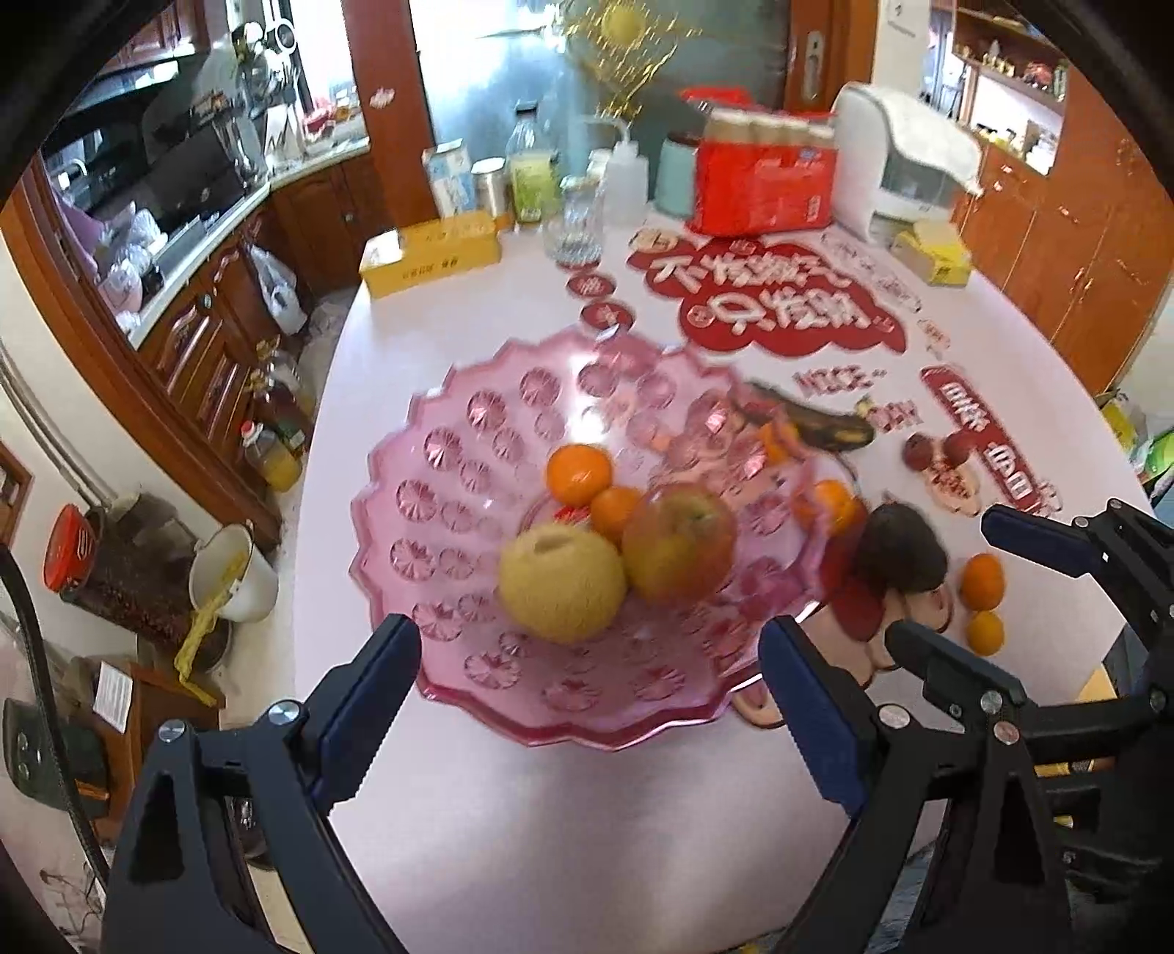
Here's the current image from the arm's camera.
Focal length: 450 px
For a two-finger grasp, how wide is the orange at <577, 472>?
4.3 cm
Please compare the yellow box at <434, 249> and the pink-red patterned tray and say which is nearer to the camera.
the pink-red patterned tray
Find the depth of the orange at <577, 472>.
29.1 cm
